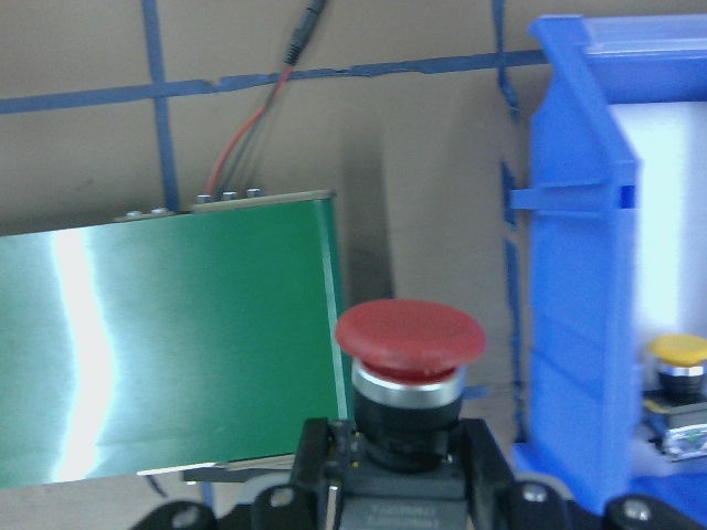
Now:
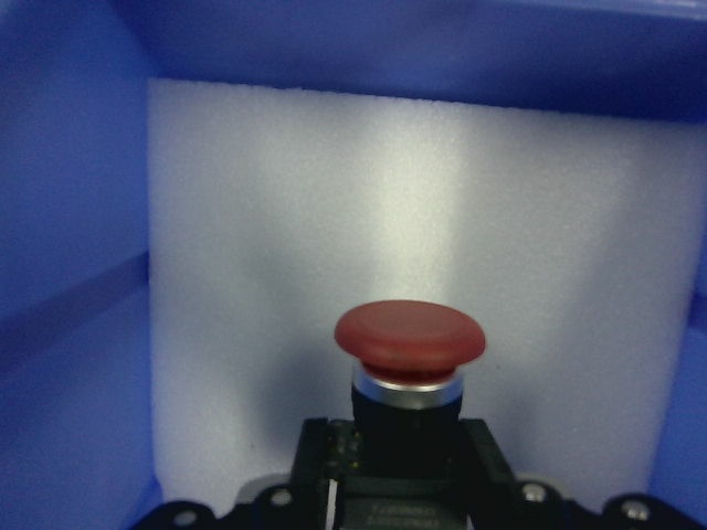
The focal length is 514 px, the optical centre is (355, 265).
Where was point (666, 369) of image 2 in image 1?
out of view
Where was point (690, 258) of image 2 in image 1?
out of view
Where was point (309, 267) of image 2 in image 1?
hidden
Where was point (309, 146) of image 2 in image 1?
hidden
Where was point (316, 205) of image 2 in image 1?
hidden
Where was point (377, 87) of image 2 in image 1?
[643, 100]
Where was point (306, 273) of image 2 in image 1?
hidden
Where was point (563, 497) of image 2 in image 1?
on the gripper
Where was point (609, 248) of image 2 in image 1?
out of view
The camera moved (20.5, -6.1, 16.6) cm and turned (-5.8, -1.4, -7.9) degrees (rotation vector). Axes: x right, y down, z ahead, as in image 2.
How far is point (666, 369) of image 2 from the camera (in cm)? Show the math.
Same point in image 1: out of view, so can't triangulate
Depth by eye ≈ 17.2 cm
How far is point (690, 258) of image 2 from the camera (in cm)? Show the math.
Same point in image 1: out of view, so can't triangulate
Depth by eye ≈ 16.4 cm
